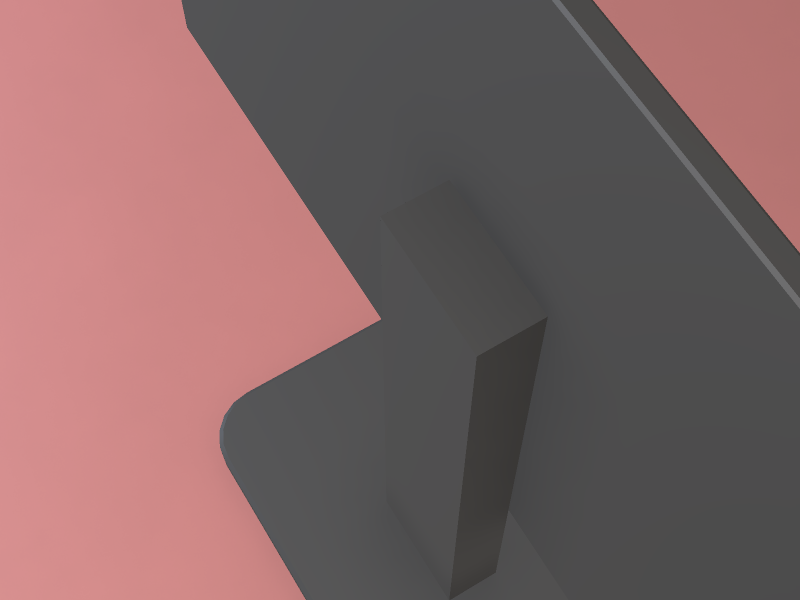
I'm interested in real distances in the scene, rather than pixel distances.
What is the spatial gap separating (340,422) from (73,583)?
0.144 metres

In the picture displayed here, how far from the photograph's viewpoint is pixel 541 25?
1.172ft

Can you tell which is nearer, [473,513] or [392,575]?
[473,513]

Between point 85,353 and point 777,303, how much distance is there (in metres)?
0.494

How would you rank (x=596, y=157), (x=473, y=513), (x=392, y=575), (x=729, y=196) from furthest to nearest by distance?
(x=392, y=575), (x=473, y=513), (x=596, y=157), (x=729, y=196)

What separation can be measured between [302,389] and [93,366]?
10.6 centimetres

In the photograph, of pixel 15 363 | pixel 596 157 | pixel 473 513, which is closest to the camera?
pixel 596 157

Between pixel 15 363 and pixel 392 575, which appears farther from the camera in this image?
pixel 15 363

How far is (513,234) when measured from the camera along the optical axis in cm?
44.8

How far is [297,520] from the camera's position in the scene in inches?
27.73

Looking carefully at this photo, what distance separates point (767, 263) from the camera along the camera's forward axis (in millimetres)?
315

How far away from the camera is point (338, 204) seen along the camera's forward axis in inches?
24.62

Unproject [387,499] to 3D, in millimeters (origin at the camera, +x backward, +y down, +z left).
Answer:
(-704, 92, 6)

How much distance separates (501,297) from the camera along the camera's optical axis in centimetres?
45.4

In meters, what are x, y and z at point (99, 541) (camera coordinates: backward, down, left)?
(-0.710, 0.113, 0.140)

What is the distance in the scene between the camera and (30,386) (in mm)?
745

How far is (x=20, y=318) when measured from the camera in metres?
0.761

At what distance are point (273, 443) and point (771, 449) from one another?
394mm

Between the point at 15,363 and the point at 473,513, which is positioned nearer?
the point at 473,513

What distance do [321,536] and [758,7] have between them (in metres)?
0.387

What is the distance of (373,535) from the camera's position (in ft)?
2.301

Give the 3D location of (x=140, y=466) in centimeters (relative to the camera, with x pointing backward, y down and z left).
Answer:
(-72.7, 7.9, 12.4)

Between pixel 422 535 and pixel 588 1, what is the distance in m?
0.368
